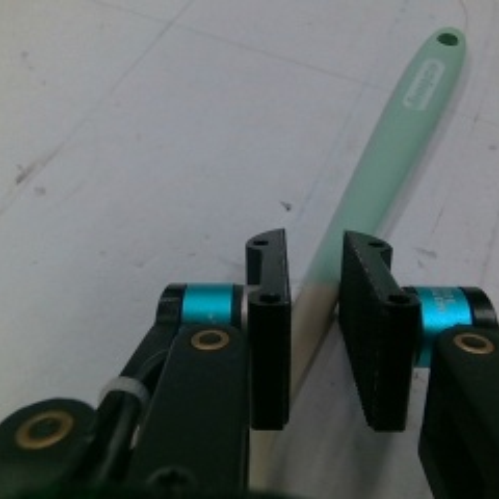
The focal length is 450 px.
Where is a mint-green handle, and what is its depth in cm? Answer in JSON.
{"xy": [427, 82], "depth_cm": 14.5}
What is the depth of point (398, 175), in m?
0.13
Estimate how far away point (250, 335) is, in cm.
7.3
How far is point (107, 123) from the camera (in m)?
0.14
